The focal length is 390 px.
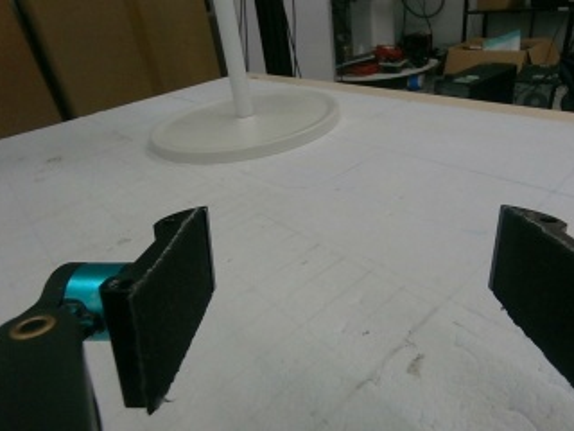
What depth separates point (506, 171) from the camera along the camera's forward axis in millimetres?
265

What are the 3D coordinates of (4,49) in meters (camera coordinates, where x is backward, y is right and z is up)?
(-1.499, -1.039, 0.613)

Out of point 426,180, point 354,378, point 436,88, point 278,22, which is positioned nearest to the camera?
point 354,378

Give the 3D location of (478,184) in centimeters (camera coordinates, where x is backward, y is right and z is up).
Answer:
(-25.7, 13.0, 2.1)

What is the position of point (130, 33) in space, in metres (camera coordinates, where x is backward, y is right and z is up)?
(-1.794, -0.703, 0.821)

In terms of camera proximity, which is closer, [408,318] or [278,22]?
[408,318]

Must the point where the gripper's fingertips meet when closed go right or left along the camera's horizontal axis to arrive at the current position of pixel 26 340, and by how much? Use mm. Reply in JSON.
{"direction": "left", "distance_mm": 55}

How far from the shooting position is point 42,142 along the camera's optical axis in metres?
0.519

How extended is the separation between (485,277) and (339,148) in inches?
7.74

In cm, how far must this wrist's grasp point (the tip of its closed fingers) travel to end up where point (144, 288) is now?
5.8

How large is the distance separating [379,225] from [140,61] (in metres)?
1.930

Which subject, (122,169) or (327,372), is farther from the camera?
(122,169)

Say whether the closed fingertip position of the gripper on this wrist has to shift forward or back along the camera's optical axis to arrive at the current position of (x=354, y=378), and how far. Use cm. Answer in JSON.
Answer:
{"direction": "forward", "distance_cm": 3.6}

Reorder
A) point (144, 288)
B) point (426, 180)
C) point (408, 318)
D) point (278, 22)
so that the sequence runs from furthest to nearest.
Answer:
point (278, 22), point (426, 180), point (408, 318), point (144, 288)

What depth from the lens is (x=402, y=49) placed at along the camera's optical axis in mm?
2777

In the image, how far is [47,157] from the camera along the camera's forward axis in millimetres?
458

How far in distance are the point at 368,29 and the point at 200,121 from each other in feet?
8.752

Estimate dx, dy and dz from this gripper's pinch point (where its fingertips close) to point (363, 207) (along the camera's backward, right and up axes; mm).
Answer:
(-143, 35, 12)

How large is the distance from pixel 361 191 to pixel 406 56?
2.852m

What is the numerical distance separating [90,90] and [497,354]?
1.967 meters

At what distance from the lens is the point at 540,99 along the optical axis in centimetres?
144.4

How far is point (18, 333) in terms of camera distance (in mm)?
63

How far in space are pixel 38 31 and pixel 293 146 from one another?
1.697 meters

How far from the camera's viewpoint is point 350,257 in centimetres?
21.1

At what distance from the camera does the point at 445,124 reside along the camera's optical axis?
36.1 cm

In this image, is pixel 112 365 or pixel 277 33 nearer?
pixel 112 365

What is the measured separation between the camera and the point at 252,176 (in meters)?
0.324
